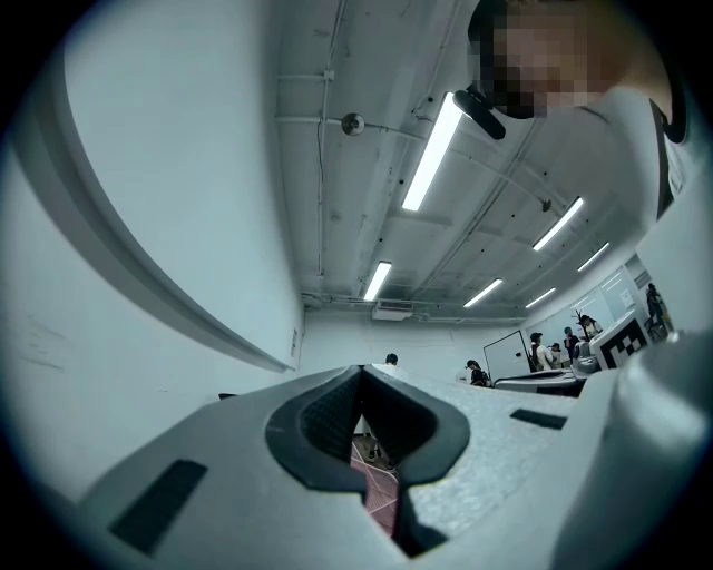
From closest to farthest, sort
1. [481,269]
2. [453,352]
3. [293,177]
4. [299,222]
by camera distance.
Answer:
[293,177]
[299,222]
[481,269]
[453,352]

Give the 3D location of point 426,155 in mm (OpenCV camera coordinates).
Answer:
(625, -1193, 1265)

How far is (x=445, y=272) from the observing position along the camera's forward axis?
13.303 feet

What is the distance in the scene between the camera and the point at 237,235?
105.9cm

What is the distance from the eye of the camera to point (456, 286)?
463.5 centimetres

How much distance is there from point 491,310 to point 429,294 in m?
2.901

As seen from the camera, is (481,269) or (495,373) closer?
(495,373)

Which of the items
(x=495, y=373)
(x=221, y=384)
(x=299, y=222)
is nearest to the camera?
(x=221, y=384)

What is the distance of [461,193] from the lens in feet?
7.072

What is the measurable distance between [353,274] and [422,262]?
152.3 cm

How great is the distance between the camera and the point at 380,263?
258.1 centimetres

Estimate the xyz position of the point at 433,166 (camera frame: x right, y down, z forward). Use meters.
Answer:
(0.726, -1.137, 1.343)

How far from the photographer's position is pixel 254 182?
44.56 inches

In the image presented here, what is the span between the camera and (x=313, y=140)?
4.700 ft

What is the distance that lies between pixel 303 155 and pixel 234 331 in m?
1.886

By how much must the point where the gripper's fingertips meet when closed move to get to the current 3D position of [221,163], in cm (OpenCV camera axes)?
(-80.9, -76.5, 58.0)

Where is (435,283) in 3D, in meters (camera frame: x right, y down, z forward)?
(2.149, -0.030, 4.473)

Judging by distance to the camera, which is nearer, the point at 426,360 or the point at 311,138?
the point at 311,138

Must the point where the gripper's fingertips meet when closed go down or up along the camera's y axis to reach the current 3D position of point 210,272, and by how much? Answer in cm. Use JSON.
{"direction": "up", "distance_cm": 12.5}

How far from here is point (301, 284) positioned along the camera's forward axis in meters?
3.592

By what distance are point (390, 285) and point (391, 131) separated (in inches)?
132.00

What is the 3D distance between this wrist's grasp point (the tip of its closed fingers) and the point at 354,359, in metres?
4.384

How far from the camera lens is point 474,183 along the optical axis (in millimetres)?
1988

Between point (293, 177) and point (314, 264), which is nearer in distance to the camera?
point (293, 177)

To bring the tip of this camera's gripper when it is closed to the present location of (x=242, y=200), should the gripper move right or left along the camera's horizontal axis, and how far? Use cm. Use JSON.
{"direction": "left", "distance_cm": 86.6}

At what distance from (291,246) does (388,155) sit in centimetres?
193.7

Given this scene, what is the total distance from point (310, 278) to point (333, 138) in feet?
8.367
